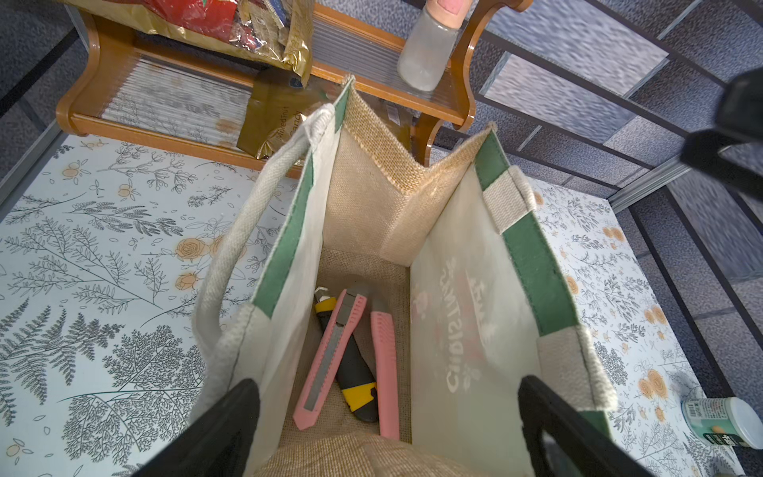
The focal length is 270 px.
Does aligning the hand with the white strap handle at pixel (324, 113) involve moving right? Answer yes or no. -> no
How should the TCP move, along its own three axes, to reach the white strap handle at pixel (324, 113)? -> left: 3.6 centimeters / up: 7.7 centimeters / forward: 10.9 centimeters
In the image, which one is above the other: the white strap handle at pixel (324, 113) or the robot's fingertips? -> the white strap handle at pixel (324, 113)
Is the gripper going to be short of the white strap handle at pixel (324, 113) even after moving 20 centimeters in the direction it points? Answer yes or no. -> no
